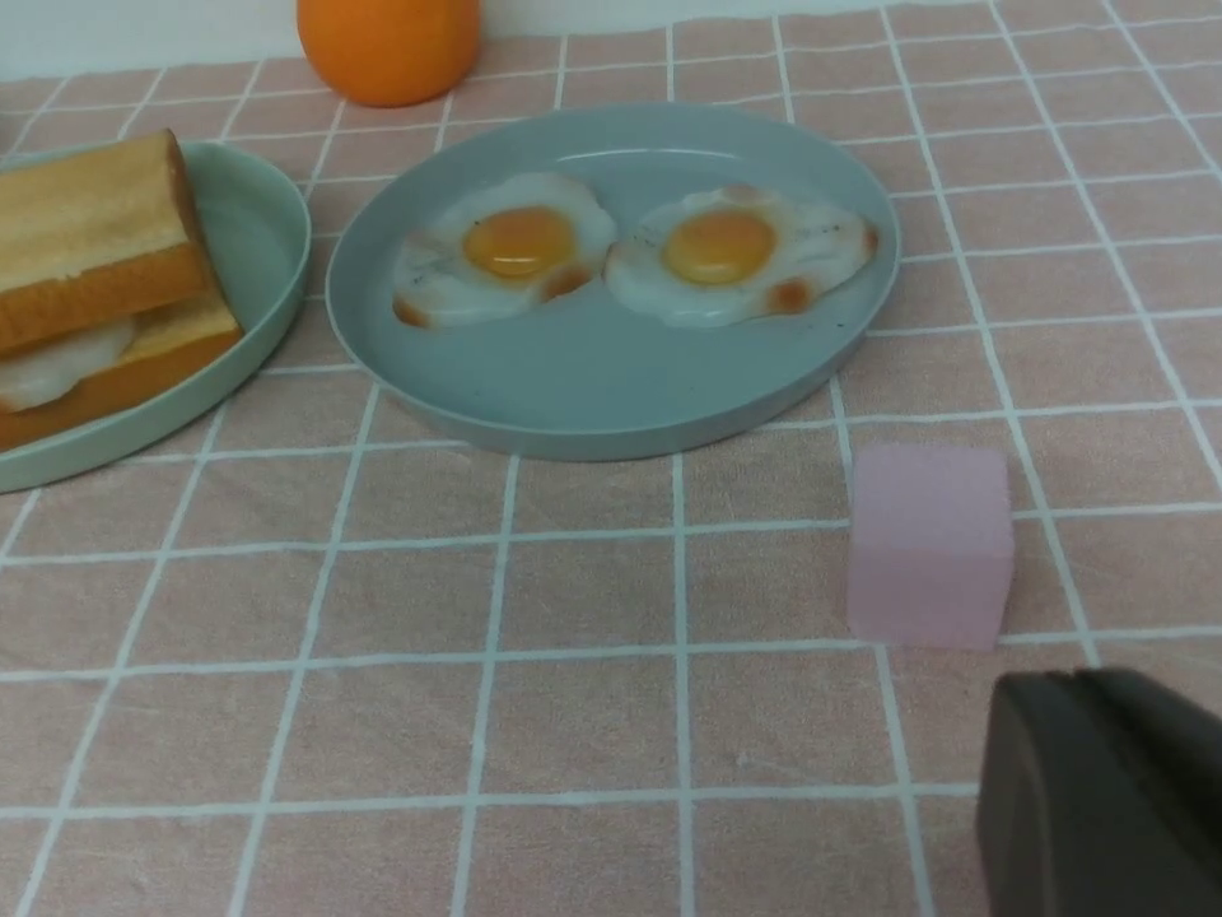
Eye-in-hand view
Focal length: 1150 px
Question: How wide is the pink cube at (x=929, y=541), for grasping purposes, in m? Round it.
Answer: approx. 0.03 m

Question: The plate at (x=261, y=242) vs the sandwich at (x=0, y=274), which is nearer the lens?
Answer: the sandwich

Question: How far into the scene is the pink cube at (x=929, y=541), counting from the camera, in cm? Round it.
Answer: approx. 25 cm

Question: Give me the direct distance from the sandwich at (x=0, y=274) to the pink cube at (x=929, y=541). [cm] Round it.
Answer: approx. 28 cm

